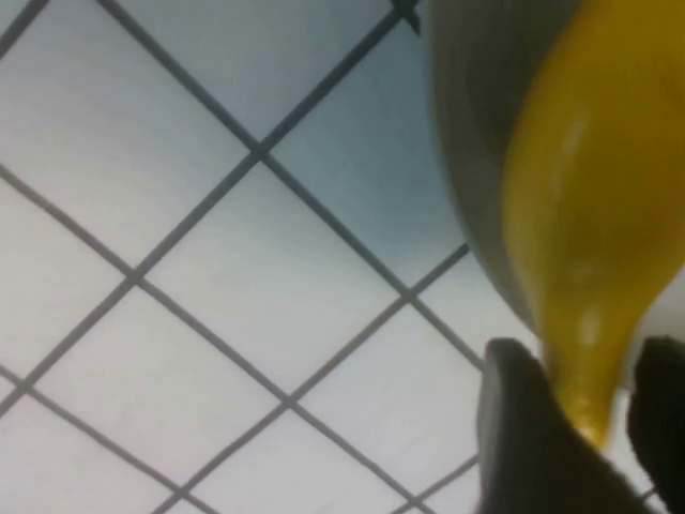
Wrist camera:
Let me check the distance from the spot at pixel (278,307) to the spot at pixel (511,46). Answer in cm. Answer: 7.1
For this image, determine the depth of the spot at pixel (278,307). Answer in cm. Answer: 14.2
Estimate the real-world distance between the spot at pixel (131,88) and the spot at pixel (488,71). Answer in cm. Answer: 6.7
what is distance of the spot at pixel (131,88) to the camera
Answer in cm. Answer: 12.1
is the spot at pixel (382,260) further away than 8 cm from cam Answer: yes
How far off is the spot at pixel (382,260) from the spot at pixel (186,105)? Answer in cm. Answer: 5.1
